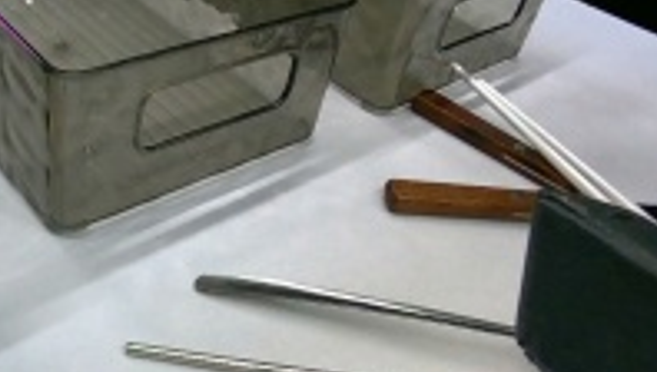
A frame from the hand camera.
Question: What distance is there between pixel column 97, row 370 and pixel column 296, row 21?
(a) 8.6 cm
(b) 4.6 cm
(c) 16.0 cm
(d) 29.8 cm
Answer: c

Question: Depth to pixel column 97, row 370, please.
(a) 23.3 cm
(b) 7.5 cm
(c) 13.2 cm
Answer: a

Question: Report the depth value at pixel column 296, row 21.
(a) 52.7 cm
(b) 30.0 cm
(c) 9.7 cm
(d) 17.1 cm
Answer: b

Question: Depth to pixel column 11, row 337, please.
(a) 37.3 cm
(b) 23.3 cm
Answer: b

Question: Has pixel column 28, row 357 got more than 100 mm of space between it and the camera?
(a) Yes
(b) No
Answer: a

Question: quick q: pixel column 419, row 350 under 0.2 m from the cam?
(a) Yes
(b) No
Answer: b

